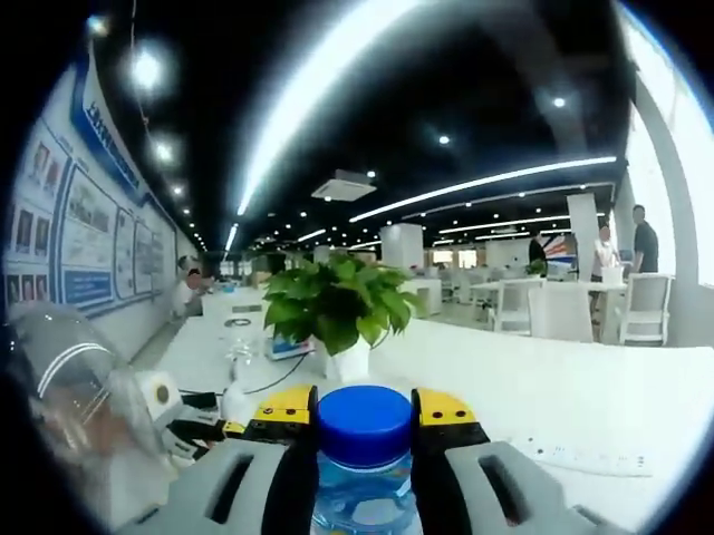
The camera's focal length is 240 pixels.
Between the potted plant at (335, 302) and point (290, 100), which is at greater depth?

Point (290, 100).

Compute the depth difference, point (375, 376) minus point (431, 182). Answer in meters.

-3.20 metres.

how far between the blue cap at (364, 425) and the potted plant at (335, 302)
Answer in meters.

0.40 metres.

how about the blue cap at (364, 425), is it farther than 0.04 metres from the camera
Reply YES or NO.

YES.

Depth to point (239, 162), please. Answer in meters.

2.73 metres.

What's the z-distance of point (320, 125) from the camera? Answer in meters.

2.37 metres.

